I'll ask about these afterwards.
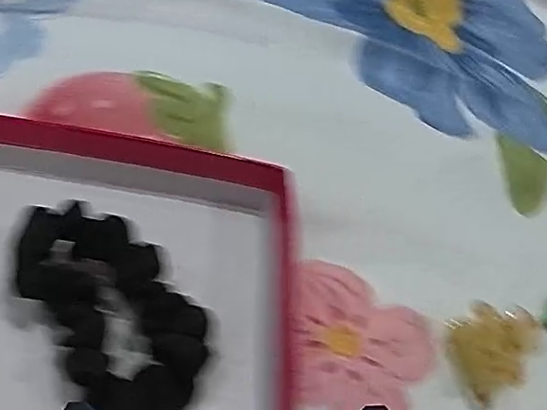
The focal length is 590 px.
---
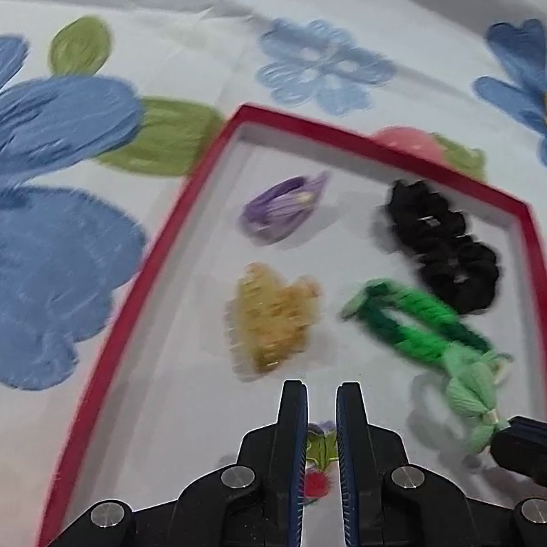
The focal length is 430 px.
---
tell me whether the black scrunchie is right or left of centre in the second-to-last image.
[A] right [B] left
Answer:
[B] left
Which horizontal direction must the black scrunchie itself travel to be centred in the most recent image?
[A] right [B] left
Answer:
[B] left
